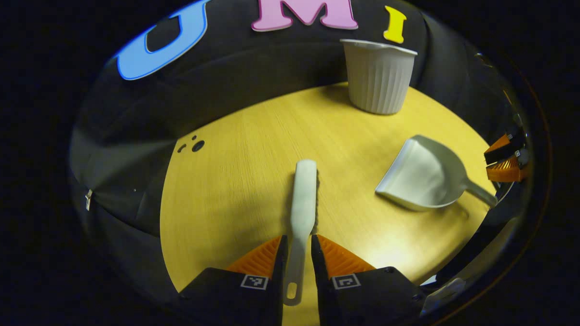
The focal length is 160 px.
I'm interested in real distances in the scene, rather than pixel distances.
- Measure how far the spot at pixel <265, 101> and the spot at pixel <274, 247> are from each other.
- 50.5 centimeters
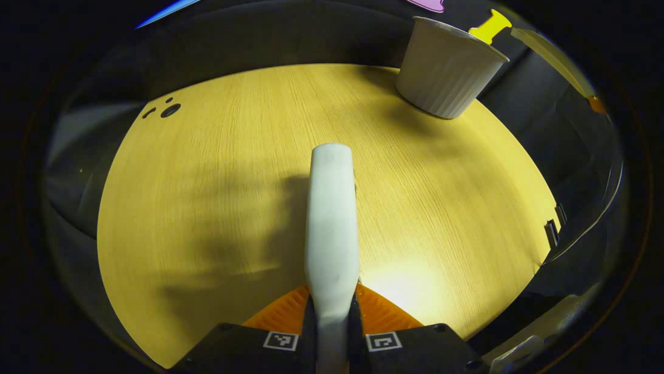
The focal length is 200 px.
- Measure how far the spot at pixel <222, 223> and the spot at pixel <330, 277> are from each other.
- 14.3 centimeters
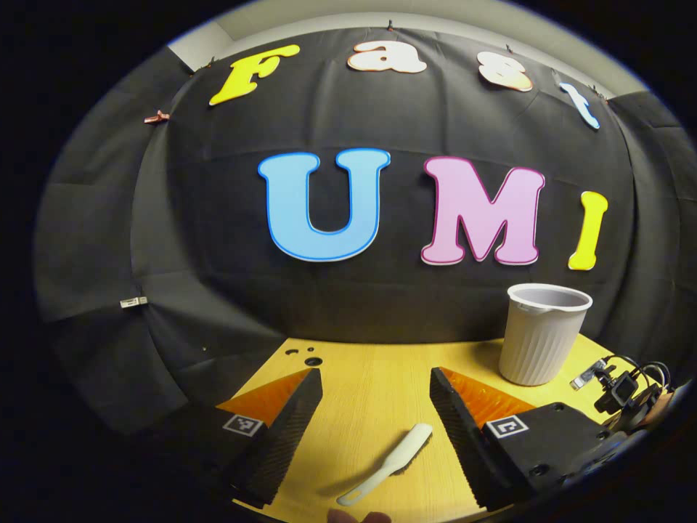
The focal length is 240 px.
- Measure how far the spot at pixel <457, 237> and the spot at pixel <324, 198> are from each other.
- 33.6 centimeters
